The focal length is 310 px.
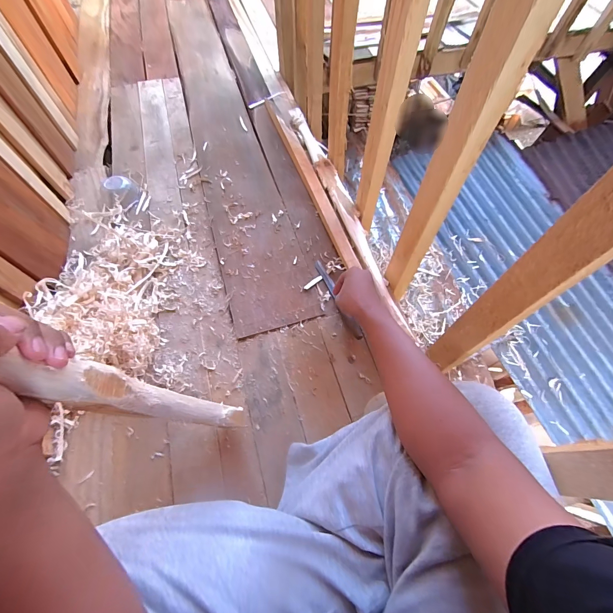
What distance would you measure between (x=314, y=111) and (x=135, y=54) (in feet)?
2.701

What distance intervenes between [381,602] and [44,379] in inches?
16.76

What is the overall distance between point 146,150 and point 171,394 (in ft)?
2.816

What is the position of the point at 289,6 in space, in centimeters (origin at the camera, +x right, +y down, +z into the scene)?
(-4.5, -81.7, 83.7)

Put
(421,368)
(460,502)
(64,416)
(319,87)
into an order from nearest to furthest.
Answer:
1. (460,502)
2. (421,368)
3. (64,416)
4. (319,87)

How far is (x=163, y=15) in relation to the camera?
130.4cm

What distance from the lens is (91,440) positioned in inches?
21.21

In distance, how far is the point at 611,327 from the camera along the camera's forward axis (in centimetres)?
125.6

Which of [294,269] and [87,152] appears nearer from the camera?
[294,269]

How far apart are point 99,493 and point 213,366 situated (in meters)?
0.264

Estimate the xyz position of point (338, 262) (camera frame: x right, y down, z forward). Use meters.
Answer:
(0.074, -0.103, 0.710)

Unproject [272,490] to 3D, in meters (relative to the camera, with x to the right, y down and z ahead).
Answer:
(-0.057, 0.306, 0.510)

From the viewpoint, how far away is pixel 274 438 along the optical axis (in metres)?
0.552

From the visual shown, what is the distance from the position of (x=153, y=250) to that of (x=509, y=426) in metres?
0.736

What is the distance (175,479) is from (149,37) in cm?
157.0

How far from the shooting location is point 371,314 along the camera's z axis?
0.456 metres

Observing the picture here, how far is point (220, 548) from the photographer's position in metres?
0.335

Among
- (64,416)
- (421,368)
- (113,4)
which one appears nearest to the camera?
(421,368)

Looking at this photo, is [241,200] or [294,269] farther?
[241,200]

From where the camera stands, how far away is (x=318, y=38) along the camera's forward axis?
76.3 centimetres

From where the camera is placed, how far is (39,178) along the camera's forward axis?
27.91 inches

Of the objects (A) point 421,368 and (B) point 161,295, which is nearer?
(A) point 421,368

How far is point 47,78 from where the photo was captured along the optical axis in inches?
34.43
